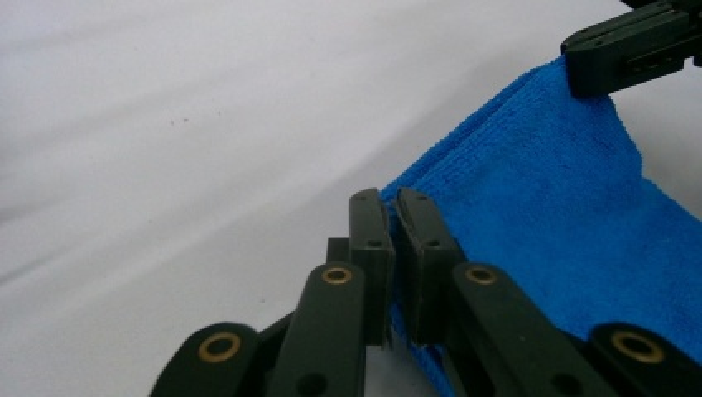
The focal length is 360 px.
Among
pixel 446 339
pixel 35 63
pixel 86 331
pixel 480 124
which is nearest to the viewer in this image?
pixel 446 339

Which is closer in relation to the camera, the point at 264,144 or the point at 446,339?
the point at 446,339

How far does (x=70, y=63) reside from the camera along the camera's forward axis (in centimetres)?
16.9

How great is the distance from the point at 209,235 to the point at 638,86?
0.324 m

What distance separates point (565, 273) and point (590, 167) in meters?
0.054

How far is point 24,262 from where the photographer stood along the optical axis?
0.393ft

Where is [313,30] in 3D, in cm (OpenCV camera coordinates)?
(-2.4, -10.5, 22.4)

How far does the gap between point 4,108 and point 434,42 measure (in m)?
0.234

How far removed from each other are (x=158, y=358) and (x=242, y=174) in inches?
3.00

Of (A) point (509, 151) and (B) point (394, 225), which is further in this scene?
(A) point (509, 151)

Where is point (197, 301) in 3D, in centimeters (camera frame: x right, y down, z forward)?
(-5.4, 3.6, 12.5)

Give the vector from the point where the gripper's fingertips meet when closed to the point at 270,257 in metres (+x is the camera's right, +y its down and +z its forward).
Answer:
(-0.041, 0.015, 0.026)

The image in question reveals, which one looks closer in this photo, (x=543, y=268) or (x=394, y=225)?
(x=394, y=225)

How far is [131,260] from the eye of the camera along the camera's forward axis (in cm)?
12.8

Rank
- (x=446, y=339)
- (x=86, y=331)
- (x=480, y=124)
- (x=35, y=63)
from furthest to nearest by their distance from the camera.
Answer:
1. (x=35, y=63)
2. (x=480, y=124)
3. (x=86, y=331)
4. (x=446, y=339)

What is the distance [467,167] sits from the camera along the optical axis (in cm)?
13.2

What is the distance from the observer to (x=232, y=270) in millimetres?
133

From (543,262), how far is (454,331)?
9.7cm

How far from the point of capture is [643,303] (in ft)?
0.525

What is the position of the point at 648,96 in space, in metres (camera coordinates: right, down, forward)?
(0.222, -0.077, 0.267)

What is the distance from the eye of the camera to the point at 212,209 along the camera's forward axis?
0.145 metres

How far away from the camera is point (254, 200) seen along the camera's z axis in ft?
0.495

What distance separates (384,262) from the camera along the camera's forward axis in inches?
3.11

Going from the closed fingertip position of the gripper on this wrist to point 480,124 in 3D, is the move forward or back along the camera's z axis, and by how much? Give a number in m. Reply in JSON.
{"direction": "forward", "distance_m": 0.026}

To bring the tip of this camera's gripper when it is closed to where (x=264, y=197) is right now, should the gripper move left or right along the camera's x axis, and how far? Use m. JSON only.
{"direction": "left", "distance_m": 0.047}

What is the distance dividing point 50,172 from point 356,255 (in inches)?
5.27

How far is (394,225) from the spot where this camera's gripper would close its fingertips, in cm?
1.7
